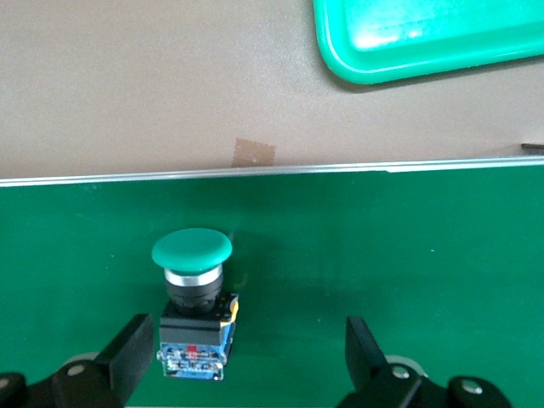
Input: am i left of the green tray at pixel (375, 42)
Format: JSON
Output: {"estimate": true}
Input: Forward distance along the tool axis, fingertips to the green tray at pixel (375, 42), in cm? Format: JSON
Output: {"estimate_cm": 6.7}
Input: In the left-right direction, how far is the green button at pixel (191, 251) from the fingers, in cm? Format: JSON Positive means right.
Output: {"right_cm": -3.0}
